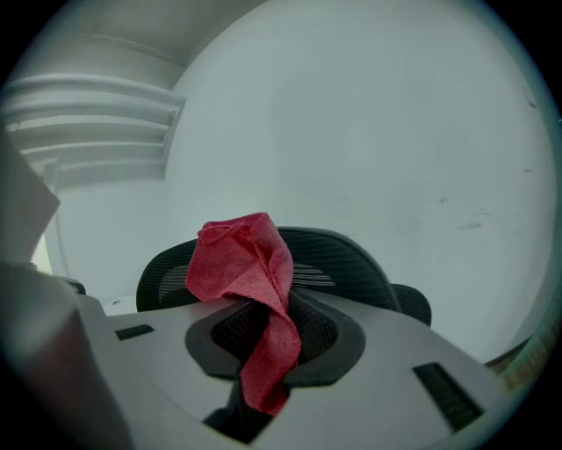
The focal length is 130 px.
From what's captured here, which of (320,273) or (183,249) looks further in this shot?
(183,249)

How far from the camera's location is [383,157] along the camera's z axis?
0.263 meters

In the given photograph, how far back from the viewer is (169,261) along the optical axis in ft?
0.491

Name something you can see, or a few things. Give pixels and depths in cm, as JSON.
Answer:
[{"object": "cloth", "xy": [249, 289], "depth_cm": 8.7}]

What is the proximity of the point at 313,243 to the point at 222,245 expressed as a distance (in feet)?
0.250

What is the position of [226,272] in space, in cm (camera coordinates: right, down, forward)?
(-4.7, 4.2, 10.6)

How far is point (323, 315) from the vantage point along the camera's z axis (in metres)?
0.062

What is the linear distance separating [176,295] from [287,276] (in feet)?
0.534

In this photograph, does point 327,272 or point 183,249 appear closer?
point 327,272

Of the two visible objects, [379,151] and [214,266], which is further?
[379,151]

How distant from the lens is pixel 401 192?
10.15 inches

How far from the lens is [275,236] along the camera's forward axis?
4.04 inches

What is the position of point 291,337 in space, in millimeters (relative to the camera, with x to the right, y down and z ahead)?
(9, 92, 86)

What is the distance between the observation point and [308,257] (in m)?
0.104

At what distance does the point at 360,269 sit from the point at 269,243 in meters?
0.070

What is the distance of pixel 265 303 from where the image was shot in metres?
0.084

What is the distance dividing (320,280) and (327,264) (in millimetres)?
14

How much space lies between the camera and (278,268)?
0.328ft
